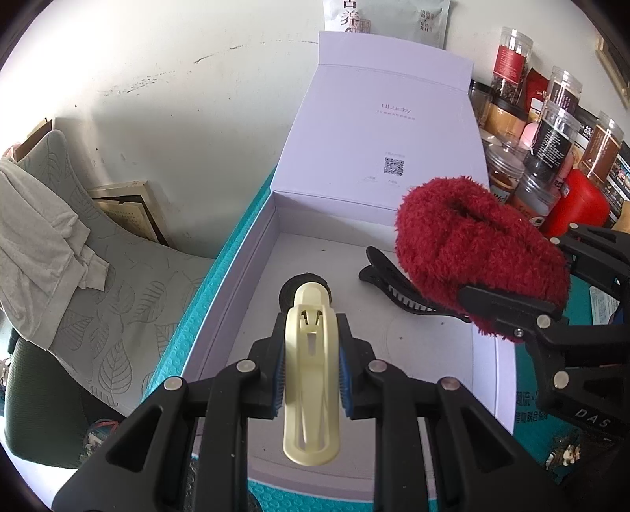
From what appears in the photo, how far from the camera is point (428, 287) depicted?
11.3cm

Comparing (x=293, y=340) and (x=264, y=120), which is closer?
(x=293, y=340)

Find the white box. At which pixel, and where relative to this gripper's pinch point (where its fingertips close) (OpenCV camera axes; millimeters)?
(244, 284), offset (-56, -9, 72)

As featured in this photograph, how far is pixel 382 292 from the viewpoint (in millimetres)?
226

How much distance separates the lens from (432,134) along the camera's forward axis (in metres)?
0.228

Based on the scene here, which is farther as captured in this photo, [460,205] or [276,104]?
[276,104]

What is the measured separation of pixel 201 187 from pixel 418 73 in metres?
0.526

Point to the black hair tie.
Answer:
[289,286]

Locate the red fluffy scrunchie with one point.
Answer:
[473,256]

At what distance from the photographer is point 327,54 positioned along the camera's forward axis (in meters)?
0.265

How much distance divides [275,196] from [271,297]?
0.321 feet

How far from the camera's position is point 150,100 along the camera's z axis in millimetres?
365

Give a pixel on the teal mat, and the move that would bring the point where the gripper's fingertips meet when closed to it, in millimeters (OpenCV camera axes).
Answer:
(193, 315), offset (-113, 25, 82)

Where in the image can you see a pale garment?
[36, 236]

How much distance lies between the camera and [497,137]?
26.4 cm

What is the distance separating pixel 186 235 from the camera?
0.698m

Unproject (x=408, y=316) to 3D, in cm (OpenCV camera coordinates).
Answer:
(9.0, 5.8, 21.0)

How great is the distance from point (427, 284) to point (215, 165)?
518mm

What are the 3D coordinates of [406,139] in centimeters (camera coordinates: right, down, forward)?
(10.4, -12.4, 22.9)

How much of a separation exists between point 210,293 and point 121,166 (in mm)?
593

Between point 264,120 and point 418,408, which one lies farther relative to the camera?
point 264,120

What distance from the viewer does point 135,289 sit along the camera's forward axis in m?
0.530

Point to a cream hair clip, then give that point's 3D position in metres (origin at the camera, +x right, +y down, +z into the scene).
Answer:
(311, 378), at (0.000, 0.052, 0.093)
